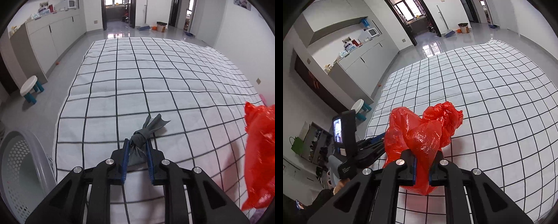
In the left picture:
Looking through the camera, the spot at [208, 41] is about 1962 millimeters away.
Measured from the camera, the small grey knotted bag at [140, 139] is 117 millimeters away.
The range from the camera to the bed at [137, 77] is 195 millimeters.
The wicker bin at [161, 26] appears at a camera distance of 1827 millimeters.
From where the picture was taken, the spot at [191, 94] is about 182 millimeters away.
